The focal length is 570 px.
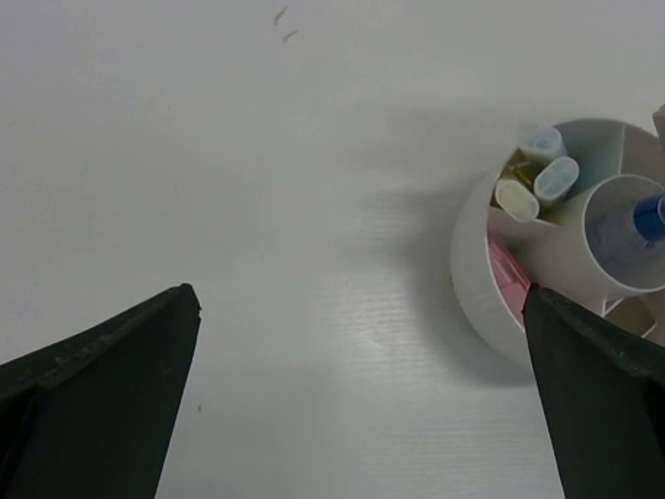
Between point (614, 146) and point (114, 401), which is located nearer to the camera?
point (114, 401)

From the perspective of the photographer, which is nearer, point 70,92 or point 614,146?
point 614,146

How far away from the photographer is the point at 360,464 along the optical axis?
35.6 centimetres

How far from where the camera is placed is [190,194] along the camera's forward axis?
15.02 inches

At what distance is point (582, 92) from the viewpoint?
0.42 m

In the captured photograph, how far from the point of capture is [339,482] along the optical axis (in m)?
0.35

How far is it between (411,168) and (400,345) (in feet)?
0.40

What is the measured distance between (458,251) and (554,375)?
8.95 inches

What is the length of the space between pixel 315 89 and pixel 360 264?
129 mm

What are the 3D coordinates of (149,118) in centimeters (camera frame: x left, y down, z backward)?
(12.1, -8.7, -38.9)

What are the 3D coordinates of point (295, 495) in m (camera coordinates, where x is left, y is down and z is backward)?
(0.022, 0.147, -0.350)

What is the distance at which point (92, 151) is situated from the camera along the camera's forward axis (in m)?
0.38

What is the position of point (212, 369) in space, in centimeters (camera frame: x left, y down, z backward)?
(7.3, 7.3, -36.1)

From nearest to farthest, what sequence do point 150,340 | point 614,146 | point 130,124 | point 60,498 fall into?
point 60,498, point 150,340, point 614,146, point 130,124

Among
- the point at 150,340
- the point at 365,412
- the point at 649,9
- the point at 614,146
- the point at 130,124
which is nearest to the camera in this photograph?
the point at 150,340

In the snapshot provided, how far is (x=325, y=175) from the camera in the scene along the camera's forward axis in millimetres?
392

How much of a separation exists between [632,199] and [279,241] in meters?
0.21

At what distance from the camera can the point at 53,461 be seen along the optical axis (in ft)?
0.30

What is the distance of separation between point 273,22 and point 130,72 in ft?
0.34

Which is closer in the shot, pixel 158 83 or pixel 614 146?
pixel 614 146

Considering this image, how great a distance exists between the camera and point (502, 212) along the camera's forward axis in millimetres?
297

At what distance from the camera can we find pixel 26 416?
3.31 inches

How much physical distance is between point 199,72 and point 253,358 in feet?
0.65
